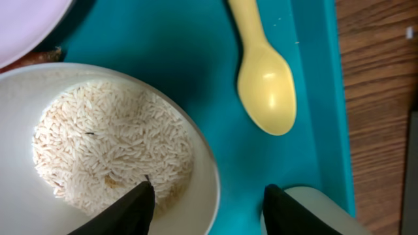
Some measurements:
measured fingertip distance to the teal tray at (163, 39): 0.086 metres
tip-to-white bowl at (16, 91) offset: 0.085 metres to the left, 0.042 metres up, 0.018 metres forward
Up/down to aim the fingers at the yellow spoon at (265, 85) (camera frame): up
